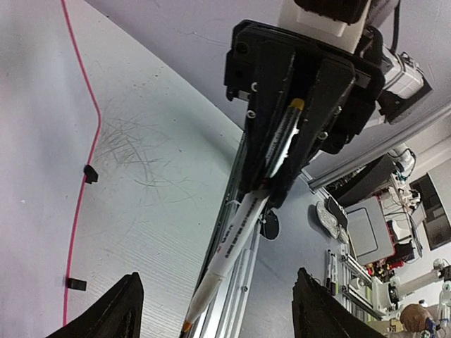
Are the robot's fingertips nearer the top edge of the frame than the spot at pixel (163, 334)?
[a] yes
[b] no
a
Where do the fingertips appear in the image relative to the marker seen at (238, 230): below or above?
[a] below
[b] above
a
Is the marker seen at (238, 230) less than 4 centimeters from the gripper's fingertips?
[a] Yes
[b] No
a
